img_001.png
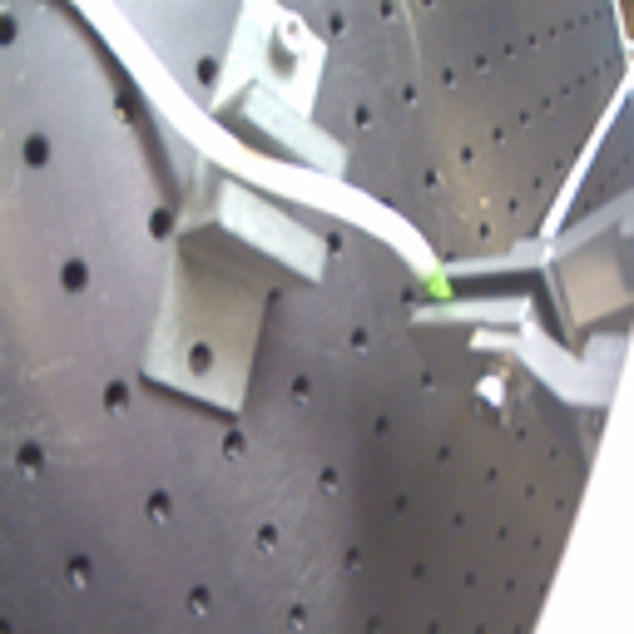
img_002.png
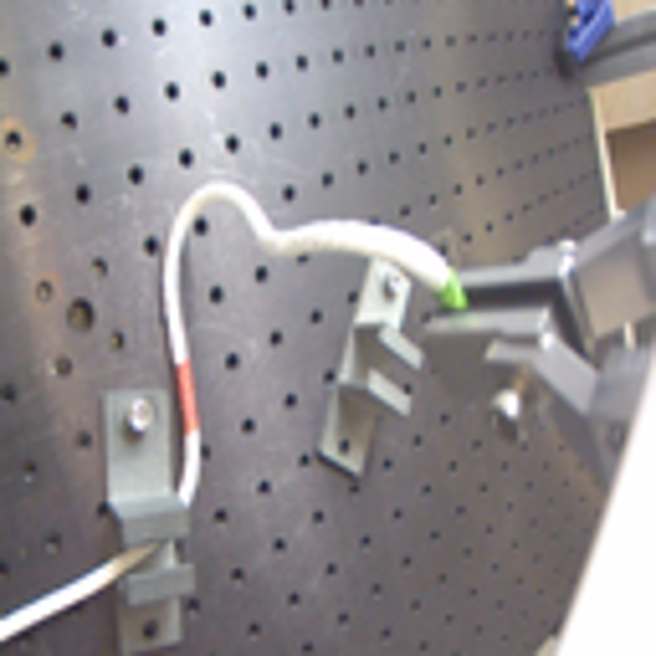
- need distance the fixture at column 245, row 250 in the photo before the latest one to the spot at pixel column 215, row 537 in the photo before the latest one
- 0.063 meters
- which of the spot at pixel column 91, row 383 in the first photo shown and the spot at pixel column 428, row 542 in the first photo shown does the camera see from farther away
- The spot at pixel column 428, row 542 in the first photo shown
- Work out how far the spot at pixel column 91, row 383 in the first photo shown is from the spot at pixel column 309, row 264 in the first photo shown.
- 0.058 meters
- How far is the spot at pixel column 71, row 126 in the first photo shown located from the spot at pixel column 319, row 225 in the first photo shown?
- 0.076 meters
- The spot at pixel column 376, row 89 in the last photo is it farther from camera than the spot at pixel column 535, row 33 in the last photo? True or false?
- False
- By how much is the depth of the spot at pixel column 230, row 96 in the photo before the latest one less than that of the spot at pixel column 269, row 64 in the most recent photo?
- 0.138 meters
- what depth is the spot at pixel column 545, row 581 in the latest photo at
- 0.404 meters
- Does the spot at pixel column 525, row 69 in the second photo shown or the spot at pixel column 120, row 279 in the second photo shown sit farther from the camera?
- The spot at pixel column 525, row 69 in the second photo shown
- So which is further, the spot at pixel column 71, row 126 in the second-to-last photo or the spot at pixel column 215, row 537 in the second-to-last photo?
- The spot at pixel column 215, row 537 in the second-to-last photo
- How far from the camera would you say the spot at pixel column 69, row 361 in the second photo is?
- 0.224 meters
